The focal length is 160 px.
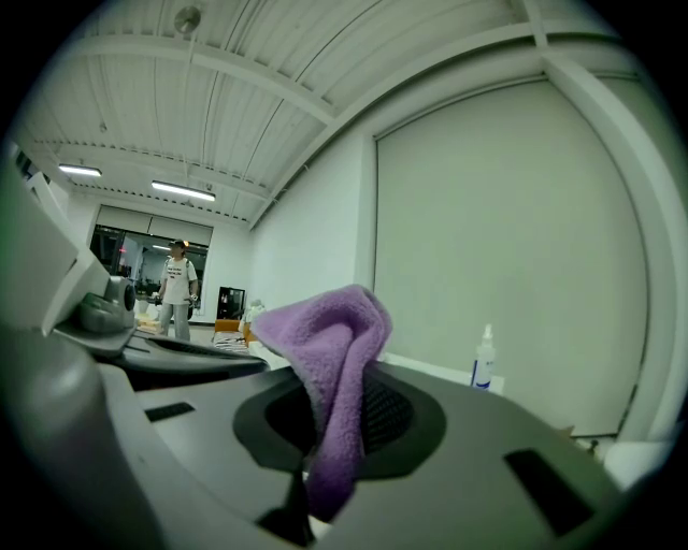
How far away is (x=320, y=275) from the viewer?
124.9 cm

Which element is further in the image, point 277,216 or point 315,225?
point 277,216

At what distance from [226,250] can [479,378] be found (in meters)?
4.735

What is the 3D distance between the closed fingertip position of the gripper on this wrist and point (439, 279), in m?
0.832

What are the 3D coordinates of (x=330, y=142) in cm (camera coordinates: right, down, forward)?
(-17.7, -159.3, 157.8)

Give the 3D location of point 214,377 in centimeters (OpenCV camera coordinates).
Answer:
(-7.0, 5.4, 6.5)

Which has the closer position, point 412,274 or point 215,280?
point 412,274

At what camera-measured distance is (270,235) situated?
2.515 metres

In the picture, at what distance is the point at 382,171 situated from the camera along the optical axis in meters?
1.171

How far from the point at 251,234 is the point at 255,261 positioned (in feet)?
4.424

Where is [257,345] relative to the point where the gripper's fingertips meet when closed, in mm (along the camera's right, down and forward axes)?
(-445, 293, 633)

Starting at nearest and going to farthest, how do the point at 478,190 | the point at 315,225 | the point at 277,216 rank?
the point at 478,190 < the point at 315,225 < the point at 277,216

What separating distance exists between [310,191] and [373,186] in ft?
2.714

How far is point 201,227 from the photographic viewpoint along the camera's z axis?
3264 millimetres

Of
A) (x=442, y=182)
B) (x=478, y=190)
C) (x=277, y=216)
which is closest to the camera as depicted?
(x=478, y=190)

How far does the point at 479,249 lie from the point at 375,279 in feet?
2.094

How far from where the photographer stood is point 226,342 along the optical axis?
1596 mm

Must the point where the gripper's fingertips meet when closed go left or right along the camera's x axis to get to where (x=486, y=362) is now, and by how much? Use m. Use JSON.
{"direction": "right", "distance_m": 0.406}

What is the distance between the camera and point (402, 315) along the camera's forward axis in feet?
2.951

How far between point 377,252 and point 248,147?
224.4cm

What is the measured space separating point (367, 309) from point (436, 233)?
2.952 feet

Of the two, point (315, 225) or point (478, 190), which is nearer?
point (478, 190)

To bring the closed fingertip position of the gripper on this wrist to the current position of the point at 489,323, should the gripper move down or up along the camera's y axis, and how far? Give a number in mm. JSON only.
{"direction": "down", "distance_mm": 151}

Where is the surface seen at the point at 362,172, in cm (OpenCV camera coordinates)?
(13.1, -81.0, 111.4)

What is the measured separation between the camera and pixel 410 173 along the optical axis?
0.971 m

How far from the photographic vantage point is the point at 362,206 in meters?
1.082

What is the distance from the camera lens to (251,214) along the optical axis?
11.631 feet
